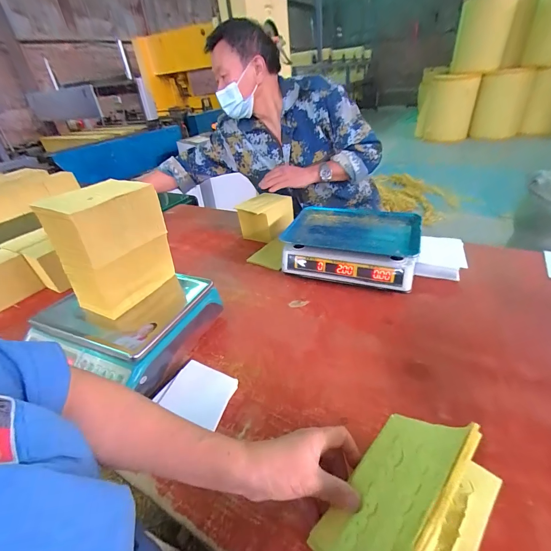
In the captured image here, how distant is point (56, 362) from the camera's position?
293mm

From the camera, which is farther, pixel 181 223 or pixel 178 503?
pixel 181 223

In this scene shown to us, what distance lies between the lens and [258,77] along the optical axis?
86.4cm

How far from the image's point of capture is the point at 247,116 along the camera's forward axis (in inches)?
38.06

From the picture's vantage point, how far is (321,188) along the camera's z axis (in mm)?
1044

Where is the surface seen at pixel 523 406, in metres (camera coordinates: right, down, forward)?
(0.375, 0.197, 0.451)

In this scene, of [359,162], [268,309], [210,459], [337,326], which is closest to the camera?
[210,459]

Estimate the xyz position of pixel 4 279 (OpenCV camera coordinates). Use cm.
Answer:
(-74.0, 1.2, 81.7)

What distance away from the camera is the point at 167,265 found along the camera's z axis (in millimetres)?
639

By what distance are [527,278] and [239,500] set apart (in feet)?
2.509

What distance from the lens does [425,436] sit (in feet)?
1.035

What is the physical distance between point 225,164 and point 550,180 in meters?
1.877

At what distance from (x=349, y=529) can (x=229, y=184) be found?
153.8 cm

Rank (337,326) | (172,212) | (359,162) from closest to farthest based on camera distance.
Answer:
(337,326) < (359,162) < (172,212)

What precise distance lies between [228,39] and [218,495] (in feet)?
3.444

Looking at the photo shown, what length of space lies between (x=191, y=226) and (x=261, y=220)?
314 mm

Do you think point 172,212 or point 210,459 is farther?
point 172,212

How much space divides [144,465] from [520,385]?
0.552m

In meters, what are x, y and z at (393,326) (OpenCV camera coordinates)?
(0.243, 0.105, 0.613)

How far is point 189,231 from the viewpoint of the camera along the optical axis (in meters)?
1.062

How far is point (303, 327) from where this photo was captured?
0.628 m

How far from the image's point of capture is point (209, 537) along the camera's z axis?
0.359m

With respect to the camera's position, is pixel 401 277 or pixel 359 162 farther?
pixel 359 162
